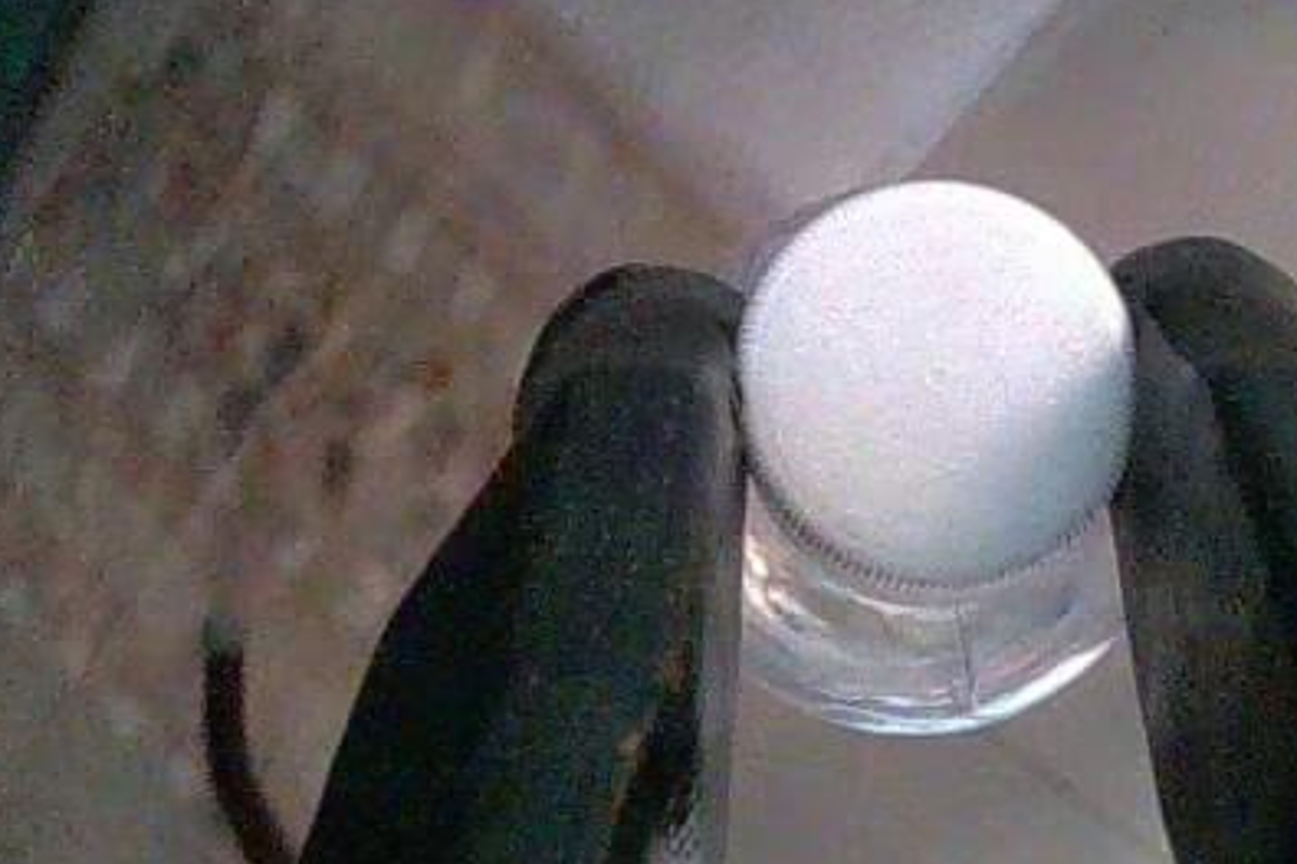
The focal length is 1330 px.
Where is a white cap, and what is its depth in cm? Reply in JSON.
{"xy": [934, 336], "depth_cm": 8.6}
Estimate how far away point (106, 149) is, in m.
0.787
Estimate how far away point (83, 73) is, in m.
0.792
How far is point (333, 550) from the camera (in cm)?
75.2
